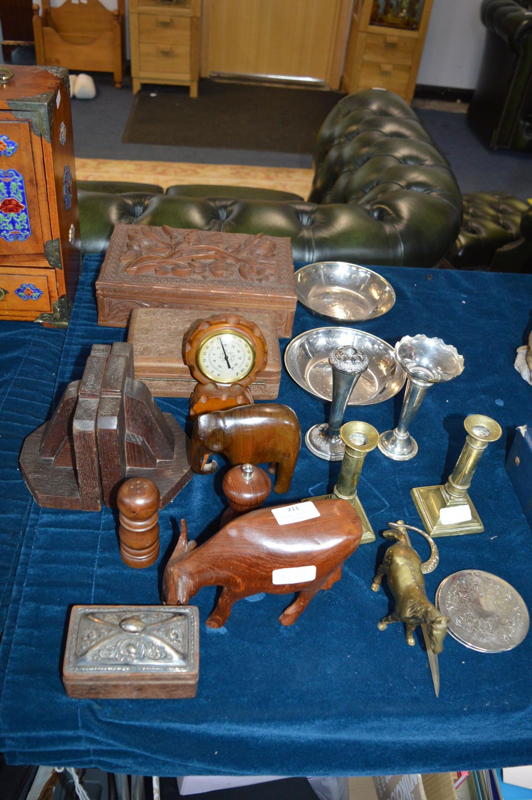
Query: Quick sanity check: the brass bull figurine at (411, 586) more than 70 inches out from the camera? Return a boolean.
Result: false
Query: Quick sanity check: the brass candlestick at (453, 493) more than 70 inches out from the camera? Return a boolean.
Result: false
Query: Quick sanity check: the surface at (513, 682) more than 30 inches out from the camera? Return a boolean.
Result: true
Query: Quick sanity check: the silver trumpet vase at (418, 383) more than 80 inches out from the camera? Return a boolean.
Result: false
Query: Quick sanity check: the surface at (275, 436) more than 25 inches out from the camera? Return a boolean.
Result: true
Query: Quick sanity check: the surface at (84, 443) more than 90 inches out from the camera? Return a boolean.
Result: false
